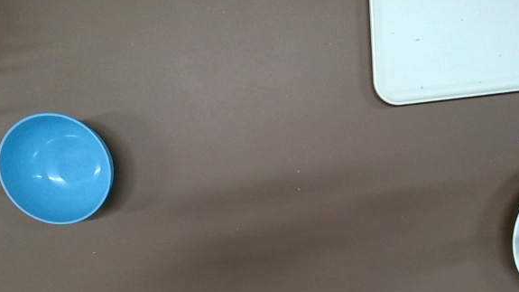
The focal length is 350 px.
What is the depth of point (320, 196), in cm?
48.6
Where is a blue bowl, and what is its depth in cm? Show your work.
Pixel: (54, 163)
Opposite edges: (31, 215), (77, 121)
Size in pixels = sqrt((77 - 31)**2 + (215 - 121)**2) = 105 px
Real size ~ 13.1 cm
Depth = focal length * real size / size in pixels = 350 * 13.1 / 105 = 43.7 cm
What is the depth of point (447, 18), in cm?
44.3
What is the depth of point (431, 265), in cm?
51.1
